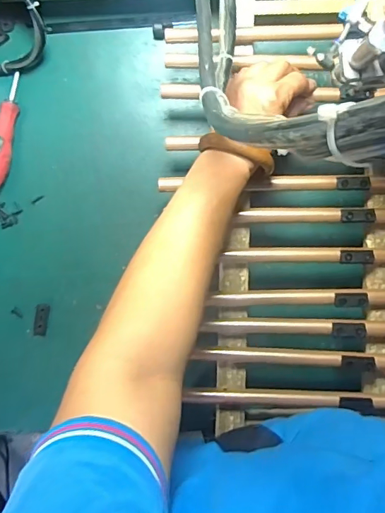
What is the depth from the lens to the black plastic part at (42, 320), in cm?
55.9
